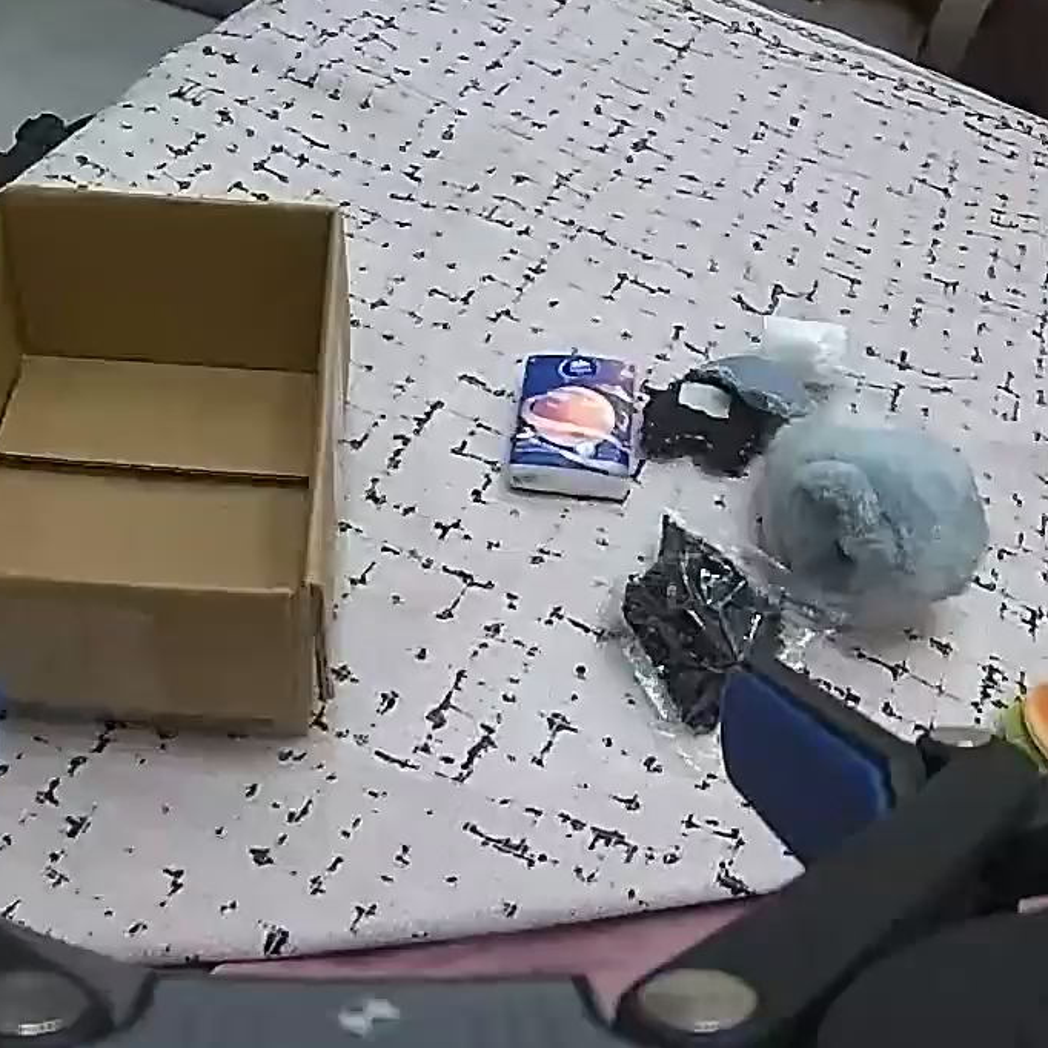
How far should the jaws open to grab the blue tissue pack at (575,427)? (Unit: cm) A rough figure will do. Around 6 cm, I'd say.
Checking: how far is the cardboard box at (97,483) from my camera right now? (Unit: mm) About 486 mm.
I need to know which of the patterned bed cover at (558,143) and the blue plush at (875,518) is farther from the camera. Looks like the patterned bed cover.
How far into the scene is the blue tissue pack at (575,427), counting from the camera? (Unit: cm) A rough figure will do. 50 cm or so.
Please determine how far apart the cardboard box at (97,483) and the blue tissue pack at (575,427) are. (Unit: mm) approx 211 mm
